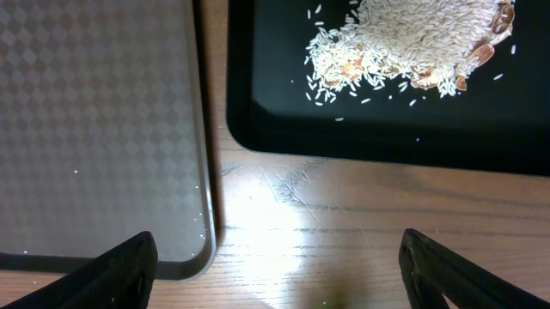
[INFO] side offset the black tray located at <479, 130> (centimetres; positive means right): 16.2
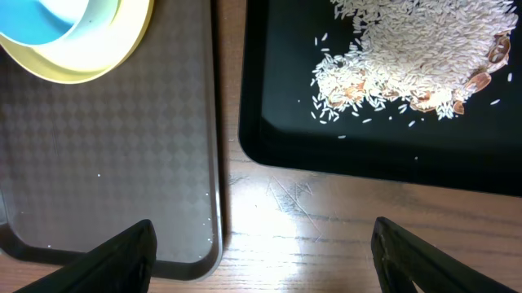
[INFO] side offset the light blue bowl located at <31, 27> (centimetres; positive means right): -21.3
